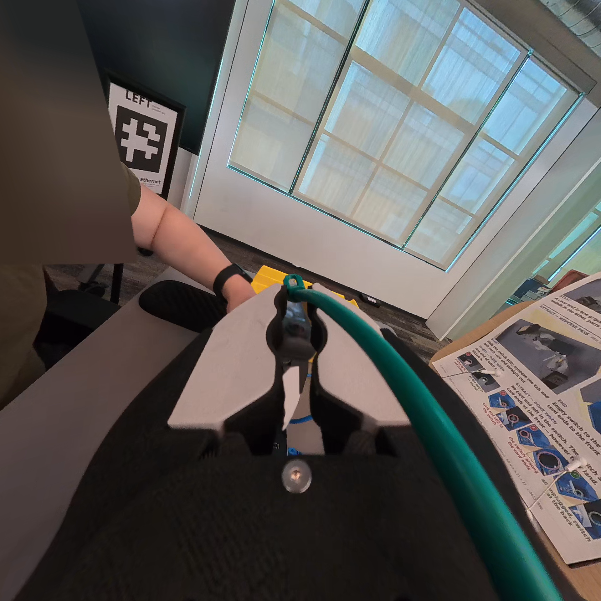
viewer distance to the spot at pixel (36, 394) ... 0.30m
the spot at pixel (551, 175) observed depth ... 2.68m
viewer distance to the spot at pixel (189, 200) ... 2.56m
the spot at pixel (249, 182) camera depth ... 2.68m
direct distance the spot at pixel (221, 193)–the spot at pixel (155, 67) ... 1.63m
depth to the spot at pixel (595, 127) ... 2.45m
